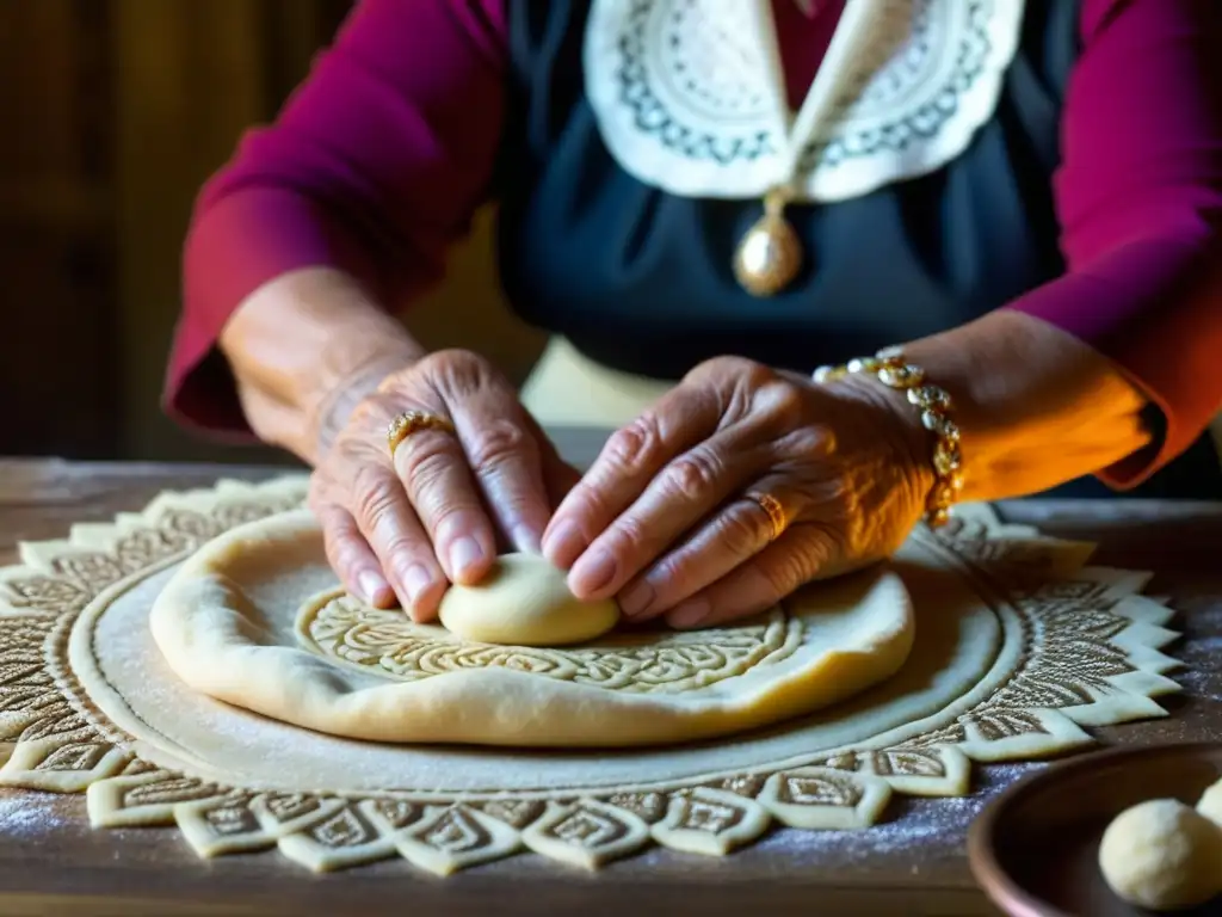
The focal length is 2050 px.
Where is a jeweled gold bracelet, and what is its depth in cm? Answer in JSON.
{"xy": [929, 419], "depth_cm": 84.6}
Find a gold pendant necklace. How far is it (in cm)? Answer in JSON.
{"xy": [769, 250], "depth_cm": 101.7}
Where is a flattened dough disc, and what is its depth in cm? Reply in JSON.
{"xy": [505, 694], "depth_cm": 69.3}
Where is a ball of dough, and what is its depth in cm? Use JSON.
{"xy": [524, 607], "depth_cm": 75.8}
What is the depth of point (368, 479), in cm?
82.1
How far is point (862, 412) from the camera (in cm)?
83.3
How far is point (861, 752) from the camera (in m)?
0.696
